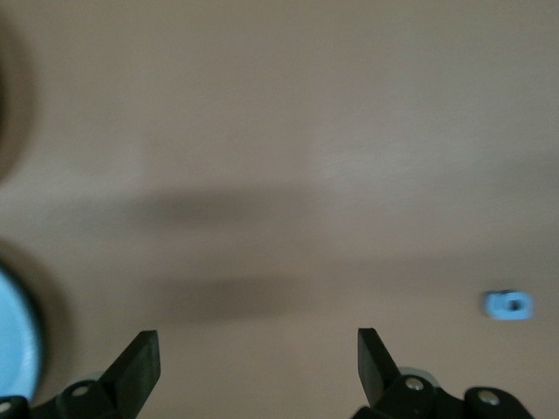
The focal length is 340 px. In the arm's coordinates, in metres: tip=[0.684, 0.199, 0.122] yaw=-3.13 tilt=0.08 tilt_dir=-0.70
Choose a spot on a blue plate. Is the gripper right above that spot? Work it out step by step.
Blue plate: at (20, 327)
Spot straight below the gripper: (276, 272)
Offset right in the picture ~ -0.222 m
Offset up in the picture ~ -0.045 m
Picture right, in the arm's axes = (cos(yaw), sin(yaw)) = (cos(-3.13), sin(-3.13)) = (-1.000, -0.012)
Picture up, in the arm's axes = (-sin(yaw), cos(yaw)) = (0.012, -1.000)
Move = offset right * picture right + offset up * picture up = -0.222 * (-1.000, -0.012) + (-0.045) * (0.012, -1.000) = (0.221, 0.048) m
Goal = tip + move = (0.684, 0.199) + (0.221, 0.048) = (0.905, 0.247) m
Distance to move = sqrt(0.221**2 + 0.048**2) = 0.226 m
Lined up (within 0.02 m)? 0.226 >= 0.02, so no
